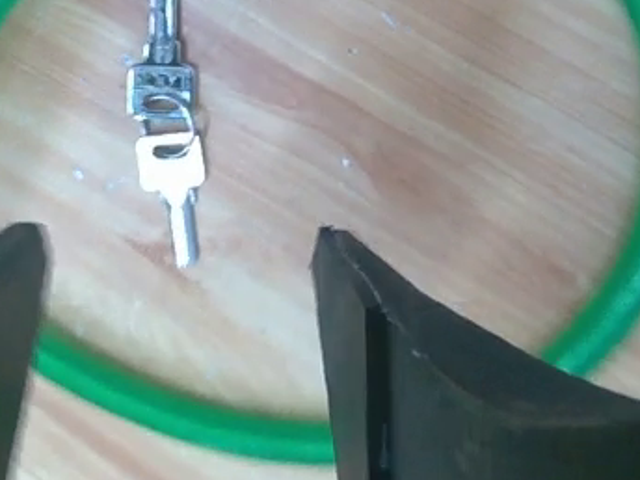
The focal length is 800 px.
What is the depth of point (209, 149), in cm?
23.1
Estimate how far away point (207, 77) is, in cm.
22.6
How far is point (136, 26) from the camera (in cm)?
22.8
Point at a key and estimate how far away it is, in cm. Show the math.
Pixel: (172, 172)
Opposite edges: (167, 134), (184, 267)
Apparent size = √((184 − 167)² + (267 − 134)²) = 134 px
True size ≈ 4.1 cm
Depth = focal length × true size / apparent size = 800 × 4.1 / 134 = 24.5 cm
